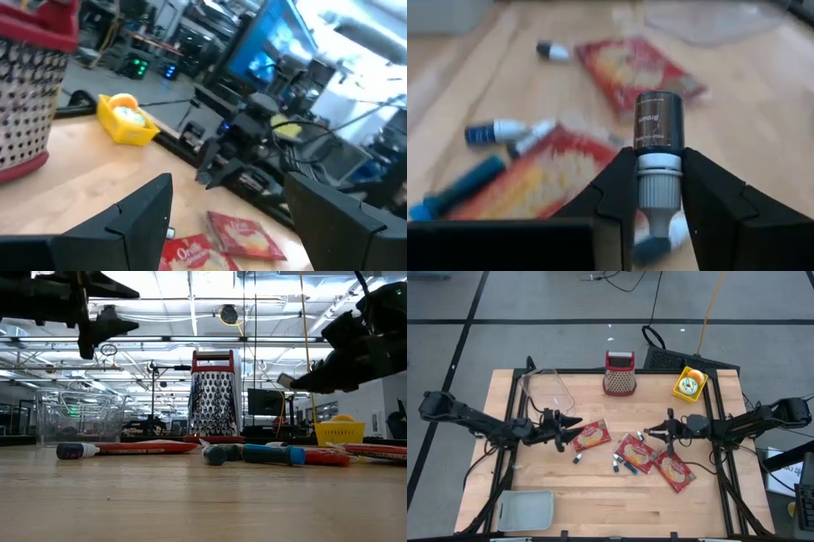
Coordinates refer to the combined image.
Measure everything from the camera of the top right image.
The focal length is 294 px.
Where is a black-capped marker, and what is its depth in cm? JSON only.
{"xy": [656, 139], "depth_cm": 10.4}
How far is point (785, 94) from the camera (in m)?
0.340
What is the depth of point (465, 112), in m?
0.298
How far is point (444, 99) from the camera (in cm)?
31.2
